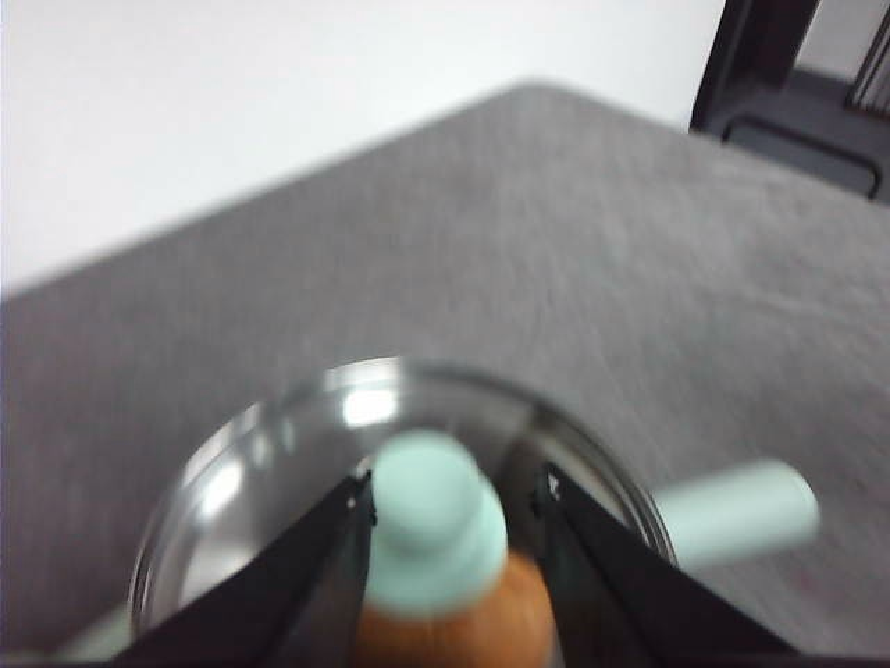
Query: Which way and how far, horizontally and vertically, to line the fingers up with the orange-brown potato at pixel (x=454, y=625)? Answer in a sentence.
Result: That's 0.1 inches to the left and 2.6 inches down.
Query: Along the approach direction, how far must the gripper still advance to reach the orange-brown potato at pixel (x=454, y=625)? Tell me briefly.
Result: Around 1.2 inches to go.
